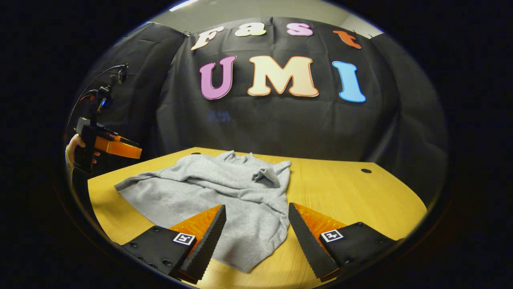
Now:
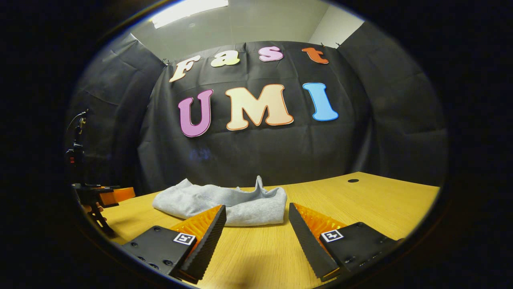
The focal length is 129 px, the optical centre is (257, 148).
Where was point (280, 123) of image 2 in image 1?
[304, 94]
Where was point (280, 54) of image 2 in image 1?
[310, 31]
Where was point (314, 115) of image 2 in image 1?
[340, 93]
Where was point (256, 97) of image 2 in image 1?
[282, 66]
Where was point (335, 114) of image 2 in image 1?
[362, 98]
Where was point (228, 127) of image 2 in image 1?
[249, 91]
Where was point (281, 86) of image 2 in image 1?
[309, 60]
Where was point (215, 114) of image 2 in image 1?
[236, 79]
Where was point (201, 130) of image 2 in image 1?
[221, 93]
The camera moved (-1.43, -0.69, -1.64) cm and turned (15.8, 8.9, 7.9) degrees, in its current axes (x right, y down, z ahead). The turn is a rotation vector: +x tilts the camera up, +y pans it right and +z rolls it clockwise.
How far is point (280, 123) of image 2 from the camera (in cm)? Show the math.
In image 1: (304, 94)
Lens distortion: too large to triangulate
Depth by eye ≈ 66.9 cm
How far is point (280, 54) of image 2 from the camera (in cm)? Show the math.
In image 1: (310, 31)
Lens distortion: too large to triangulate
Depth by eye ≈ 72.1 cm
